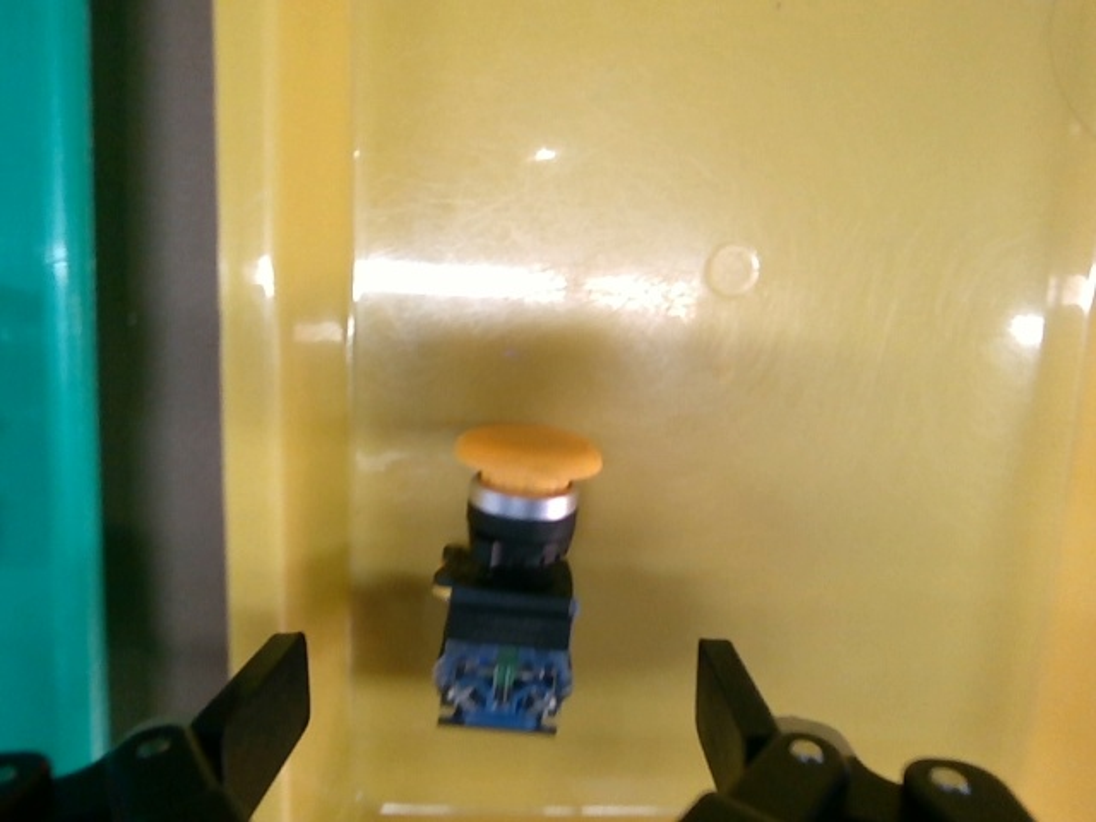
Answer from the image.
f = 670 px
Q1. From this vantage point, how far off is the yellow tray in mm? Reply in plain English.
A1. Roughly 189 millimetres.

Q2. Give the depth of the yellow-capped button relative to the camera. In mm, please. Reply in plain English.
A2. Somewhere near 171 millimetres.

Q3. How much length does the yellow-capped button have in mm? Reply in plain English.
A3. 39 millimetres, roughly.

